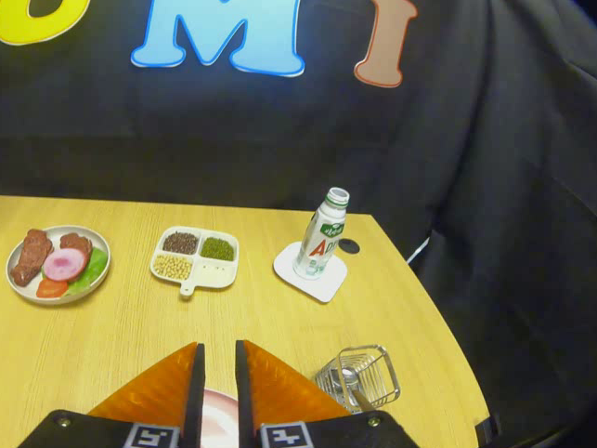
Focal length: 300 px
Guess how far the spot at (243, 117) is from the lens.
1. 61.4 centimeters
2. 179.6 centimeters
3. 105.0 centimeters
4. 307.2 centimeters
1
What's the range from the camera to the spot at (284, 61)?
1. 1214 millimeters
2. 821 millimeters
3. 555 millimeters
3
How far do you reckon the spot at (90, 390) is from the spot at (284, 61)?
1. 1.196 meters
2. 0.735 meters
2
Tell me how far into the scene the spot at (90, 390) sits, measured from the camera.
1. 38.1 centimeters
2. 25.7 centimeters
2
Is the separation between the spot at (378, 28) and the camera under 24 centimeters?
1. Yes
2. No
2
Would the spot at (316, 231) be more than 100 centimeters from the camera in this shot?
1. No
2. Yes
1
